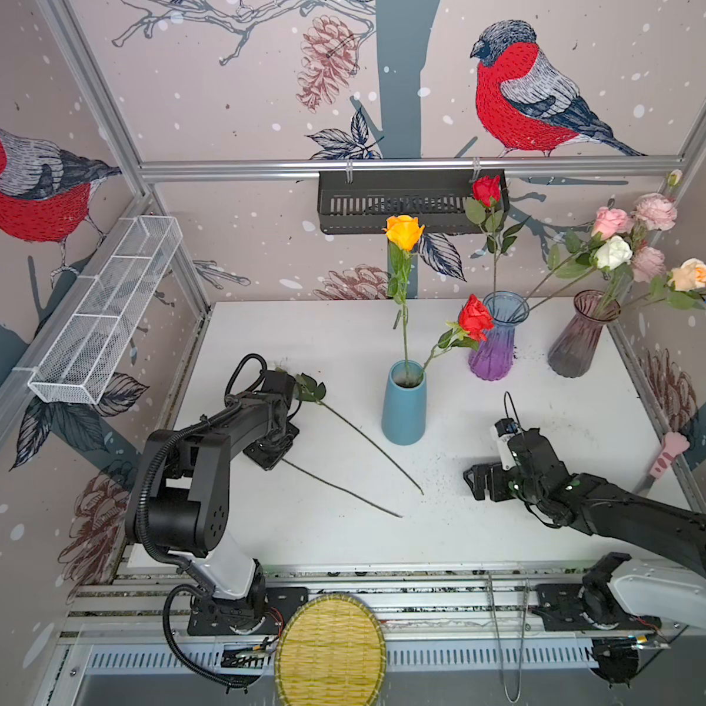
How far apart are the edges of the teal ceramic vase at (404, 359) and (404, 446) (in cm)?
22.5
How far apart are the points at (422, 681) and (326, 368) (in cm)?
66.5
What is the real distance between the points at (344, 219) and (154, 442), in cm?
63.2
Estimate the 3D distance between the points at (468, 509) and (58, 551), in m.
0.74
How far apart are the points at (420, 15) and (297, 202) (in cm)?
46.0
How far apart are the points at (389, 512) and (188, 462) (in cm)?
46.0
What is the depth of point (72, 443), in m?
0.78
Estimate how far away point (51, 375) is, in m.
0.68
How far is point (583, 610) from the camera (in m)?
0.73
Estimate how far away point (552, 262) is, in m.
0.87
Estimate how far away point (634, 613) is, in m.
0.61
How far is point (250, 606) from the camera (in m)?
0.65
